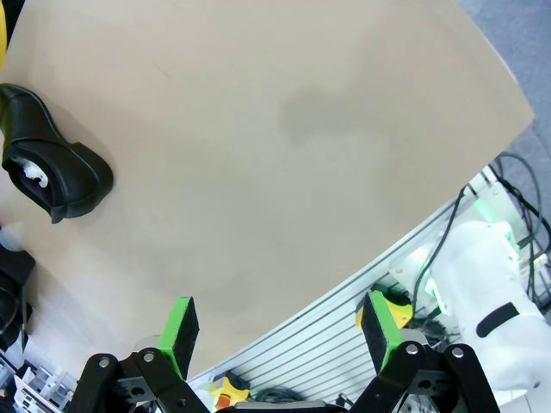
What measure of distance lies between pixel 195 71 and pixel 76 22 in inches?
7.13

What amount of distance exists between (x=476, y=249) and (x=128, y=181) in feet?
1.609

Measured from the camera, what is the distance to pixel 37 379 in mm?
3351

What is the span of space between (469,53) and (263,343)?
66.2 centimetres

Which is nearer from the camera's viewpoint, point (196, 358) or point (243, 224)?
point (243, 224)

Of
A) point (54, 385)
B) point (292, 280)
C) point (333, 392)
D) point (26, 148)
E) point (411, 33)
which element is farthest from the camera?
point (54, 385)

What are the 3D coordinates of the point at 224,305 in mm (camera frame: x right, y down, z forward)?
(-72, 133, 434)

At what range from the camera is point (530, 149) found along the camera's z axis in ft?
3.294

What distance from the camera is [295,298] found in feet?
1.325

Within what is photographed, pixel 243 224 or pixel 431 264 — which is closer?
pixel 243 224

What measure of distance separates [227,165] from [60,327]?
2.047ft

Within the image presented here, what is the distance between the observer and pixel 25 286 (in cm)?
46.4

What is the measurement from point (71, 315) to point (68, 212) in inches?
15.45

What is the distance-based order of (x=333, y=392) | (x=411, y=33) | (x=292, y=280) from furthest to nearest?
1. (x=333, y=392)
2. (x=292, y=280)
3. (x=411, y=33)

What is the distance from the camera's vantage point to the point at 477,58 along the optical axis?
0.232 meters

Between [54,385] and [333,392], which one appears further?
[54,385]

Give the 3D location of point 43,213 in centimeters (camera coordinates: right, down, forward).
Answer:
(-38.4, 0.2, 42.4)

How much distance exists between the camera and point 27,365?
3.391 m

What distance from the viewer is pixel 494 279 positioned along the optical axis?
338 mm

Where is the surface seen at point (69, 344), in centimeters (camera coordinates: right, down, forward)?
(-52.3, 33.7, 63.0)

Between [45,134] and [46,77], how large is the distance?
8.8 centimetres

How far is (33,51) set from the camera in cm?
29.3

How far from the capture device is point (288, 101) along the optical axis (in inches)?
11.40
